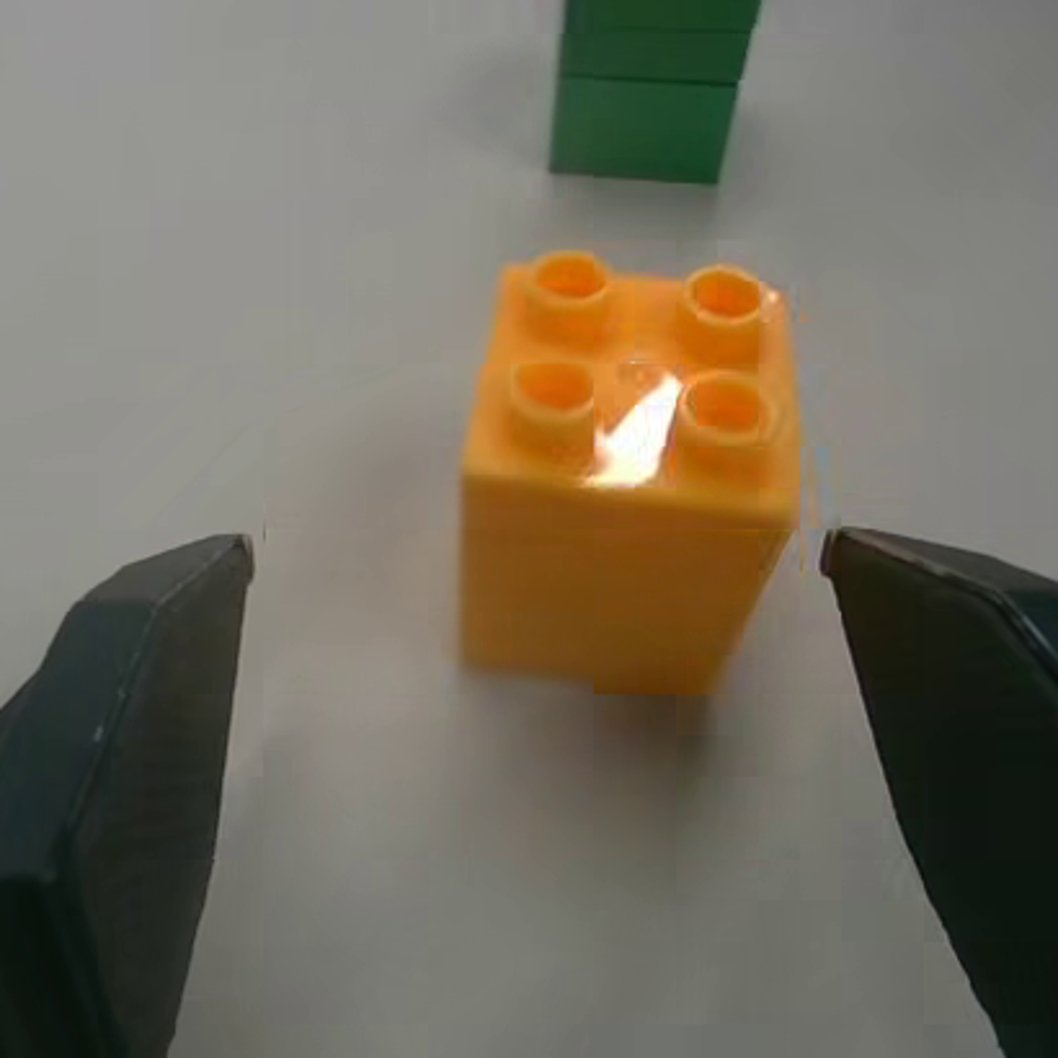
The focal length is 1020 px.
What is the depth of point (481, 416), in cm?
9.8
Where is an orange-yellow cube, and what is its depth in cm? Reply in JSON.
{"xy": [630, 455], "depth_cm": 9.4}
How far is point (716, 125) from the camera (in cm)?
17.1
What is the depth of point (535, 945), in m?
0.097
